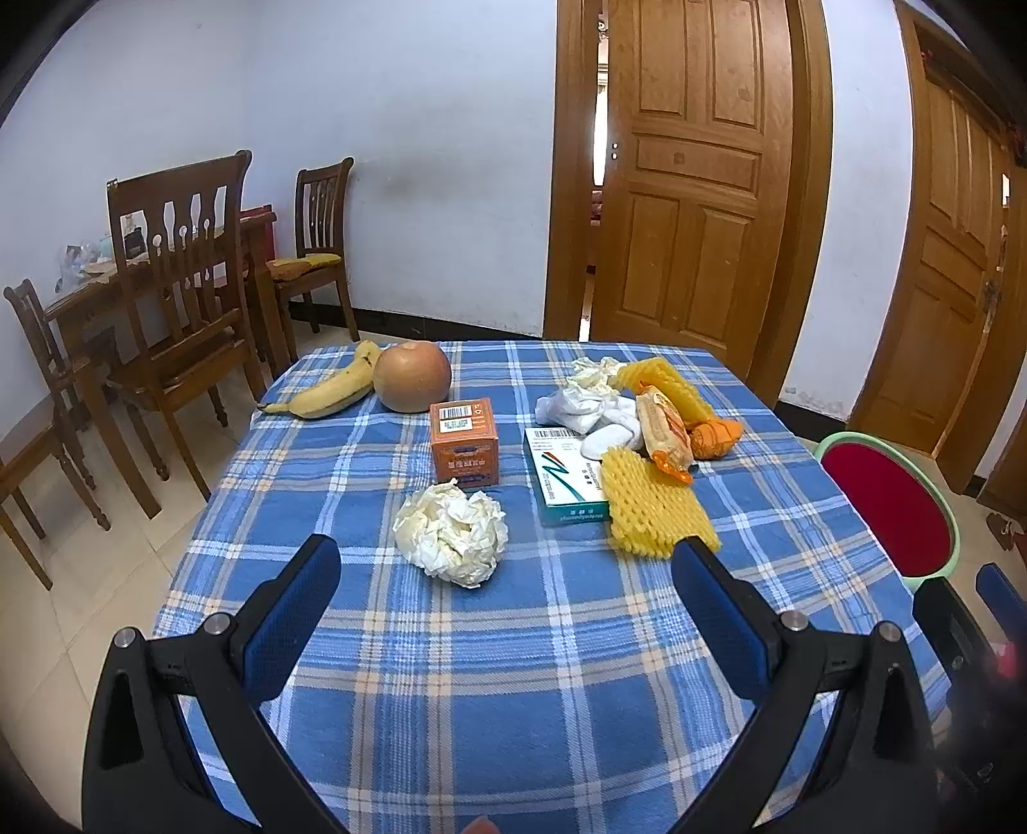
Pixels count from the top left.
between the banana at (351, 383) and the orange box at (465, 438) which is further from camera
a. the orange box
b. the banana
b. the banana
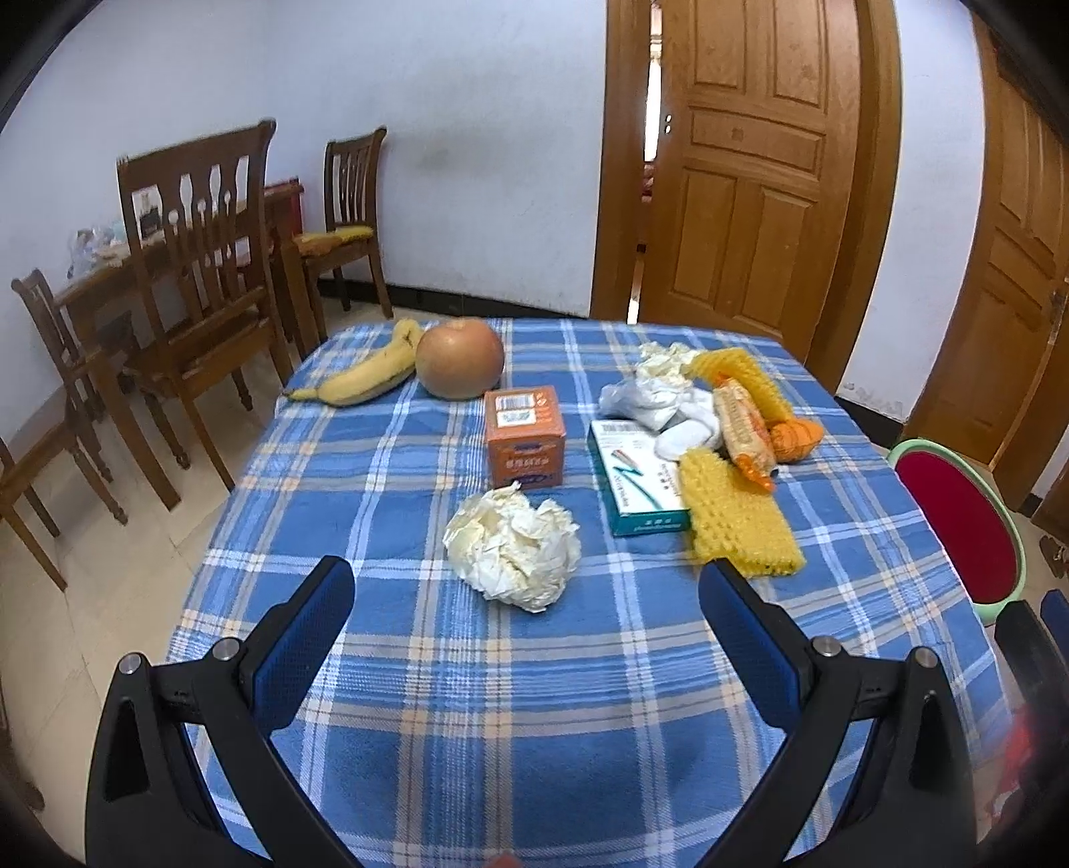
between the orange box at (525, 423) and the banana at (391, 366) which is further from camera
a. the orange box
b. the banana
b. the banana
